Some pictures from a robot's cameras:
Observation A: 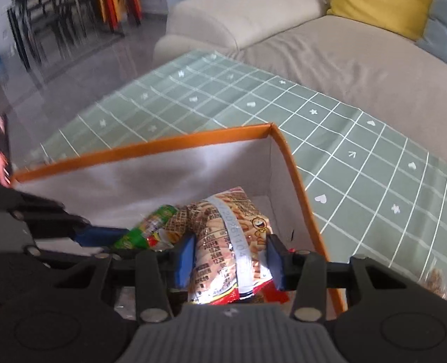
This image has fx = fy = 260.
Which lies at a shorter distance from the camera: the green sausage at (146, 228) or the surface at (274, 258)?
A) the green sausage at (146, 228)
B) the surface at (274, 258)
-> B
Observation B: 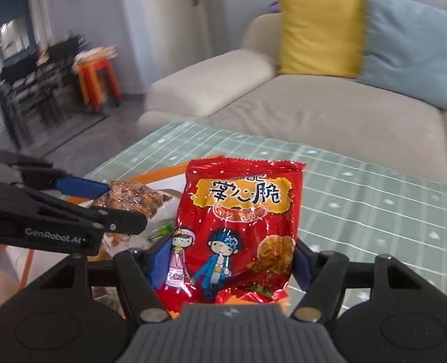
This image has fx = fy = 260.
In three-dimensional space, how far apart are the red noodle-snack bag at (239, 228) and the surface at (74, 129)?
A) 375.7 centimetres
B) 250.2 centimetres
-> B
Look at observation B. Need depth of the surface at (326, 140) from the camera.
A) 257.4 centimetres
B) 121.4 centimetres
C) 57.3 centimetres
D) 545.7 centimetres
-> C
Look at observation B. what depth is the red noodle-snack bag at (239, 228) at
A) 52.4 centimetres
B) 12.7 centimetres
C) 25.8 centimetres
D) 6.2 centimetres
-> B
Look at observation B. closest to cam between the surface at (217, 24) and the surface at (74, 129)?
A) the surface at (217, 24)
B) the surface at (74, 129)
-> B
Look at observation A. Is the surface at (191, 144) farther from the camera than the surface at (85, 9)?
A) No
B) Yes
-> A
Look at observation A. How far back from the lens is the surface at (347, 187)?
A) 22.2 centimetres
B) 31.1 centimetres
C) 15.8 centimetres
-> B
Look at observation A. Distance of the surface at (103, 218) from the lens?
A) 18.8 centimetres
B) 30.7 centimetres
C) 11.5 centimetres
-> B
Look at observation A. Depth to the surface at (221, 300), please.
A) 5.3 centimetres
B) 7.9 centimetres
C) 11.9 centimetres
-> C
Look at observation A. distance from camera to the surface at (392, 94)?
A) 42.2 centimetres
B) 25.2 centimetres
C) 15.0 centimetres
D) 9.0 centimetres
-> A
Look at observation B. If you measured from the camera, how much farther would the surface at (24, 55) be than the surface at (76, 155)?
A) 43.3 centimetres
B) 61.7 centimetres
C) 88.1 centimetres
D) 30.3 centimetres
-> A
